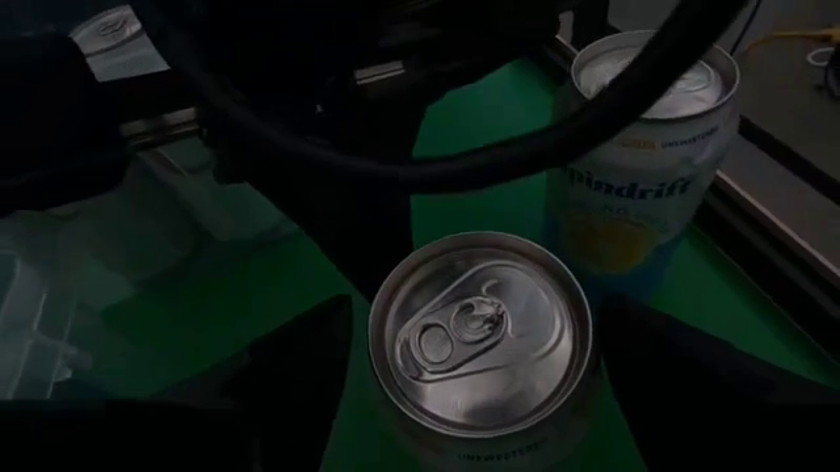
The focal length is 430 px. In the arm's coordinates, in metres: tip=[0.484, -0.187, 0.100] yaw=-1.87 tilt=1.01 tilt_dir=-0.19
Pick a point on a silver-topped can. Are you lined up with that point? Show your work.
Silver-topped can: pixel (479, 344)
Spot straight below the gripper: (464, 310)
Gap right in the image ≈ 0.003 m
Gap up in the image ≈ -0.009 m
Image right, in the arm's axes = (cos(yaw), sin(yaw)) = (cos(-1.87), sin(-1.87)) = (-0.295, -0.956)
Image up, in the arm's axes = (-sin(yaw), cos(yaw)) = (0.956, -0.295)
Move = gap right × image right + gap up × image up = 0.003 × (-0.295, -0.956) + (-0.009) × (0.956, -0.295) = (-0.009, 0.000) m
Goal = tip + move = (0.484, -0.187) + (-0.009, 0.000) = (0.475, -0.187) m
Length of the move = √((-0.009)² + 0.000²) = 0.009 m
Lined up (within 0.02 m)? 0.009 < 0.02, so yes
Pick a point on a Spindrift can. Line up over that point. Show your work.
Spindrift can: pixel (645, 144)
Spot straight below the gripper: (464, 310)
Gap right in the image ≈ 0.062 m
Gap up in the image ≈ 0.059 m
Image right, in the arm's axes = (cos(yaw), sin(yaw)) = (cos(-1.87), sin(-1.87)) = (-0.295, -0.956)
Image up, in the arm's axes = (-sin(yaw), cos(yaw)) = (0.956, -0.295)
Move = gap right × image right + gap up × image up = 0.062 × (-0.295, -0.956) + 0.059 × (0.956, -0.295) = (0.038, -0.077) m
Goal = tip + move = (0.484, -0.187) + (0.038, -0.077) = (0.522, -0.264) m
Length of the move = √(0.038² + (-0.077)²) = 0.086 m
Already lined up (within 0.02 m)? 0.086 ≥ 0.02, so no
